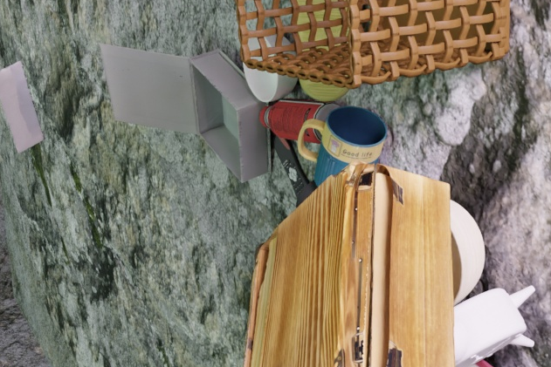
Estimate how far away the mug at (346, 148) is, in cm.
110.2
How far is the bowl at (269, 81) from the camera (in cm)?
122.2
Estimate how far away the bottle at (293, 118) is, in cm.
120.0
